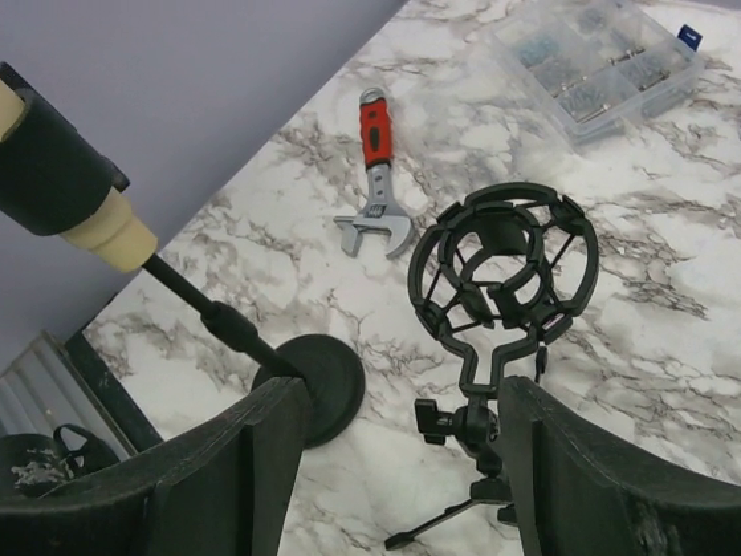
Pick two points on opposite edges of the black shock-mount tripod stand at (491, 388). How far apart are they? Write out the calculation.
Actual span ≈ 16.5 cm
Endpoints: (482, 503), (510, 183)
Span in the image = √((510 − 482)² + (503 − 183)²) = 321 px
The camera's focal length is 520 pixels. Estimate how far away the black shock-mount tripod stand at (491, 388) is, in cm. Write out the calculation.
Distance from the camera = focal length × actual span ÷ span in the image = 520 × 16.5 ÷ 321 = 26.7 cm
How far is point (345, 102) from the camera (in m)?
0.66
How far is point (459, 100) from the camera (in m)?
0.60
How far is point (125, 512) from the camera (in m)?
0.06
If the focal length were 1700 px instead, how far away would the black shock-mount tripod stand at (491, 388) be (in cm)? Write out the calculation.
Distance from the camera = focal length × actual span ÷ span in the image = 1700 × 16.5 ÷ 321 = 87.4 cm
